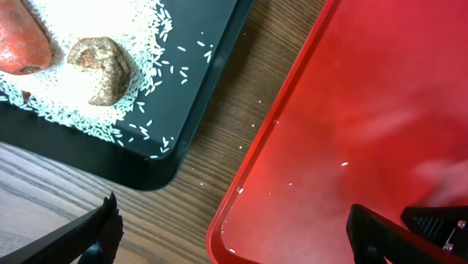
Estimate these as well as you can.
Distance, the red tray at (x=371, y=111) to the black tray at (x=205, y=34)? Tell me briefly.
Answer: 0.163 m or so.
